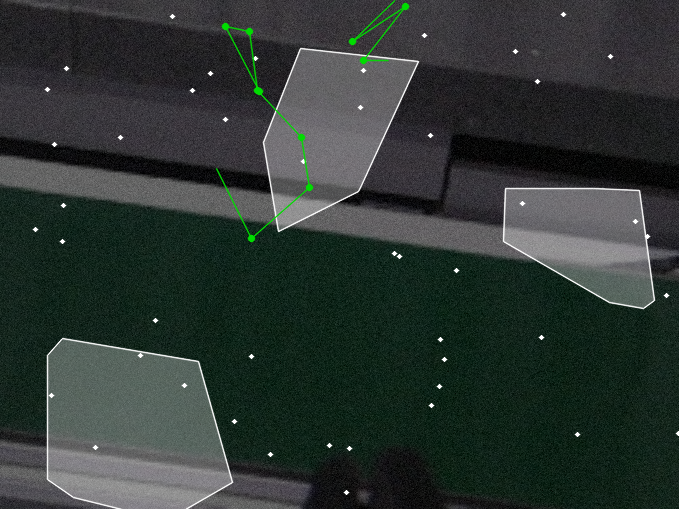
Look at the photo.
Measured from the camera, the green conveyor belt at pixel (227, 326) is 0.340m away.
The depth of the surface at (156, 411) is 0.296m.
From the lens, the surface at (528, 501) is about 0.277m away.
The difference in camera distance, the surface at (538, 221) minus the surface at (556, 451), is 0.310m.
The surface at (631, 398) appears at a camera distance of 0.329m.
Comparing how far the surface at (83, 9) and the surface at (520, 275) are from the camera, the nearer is the surface at (520, 275).
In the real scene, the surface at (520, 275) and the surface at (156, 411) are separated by 0.165m, point to point.
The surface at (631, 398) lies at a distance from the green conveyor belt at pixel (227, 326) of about 0.138m.
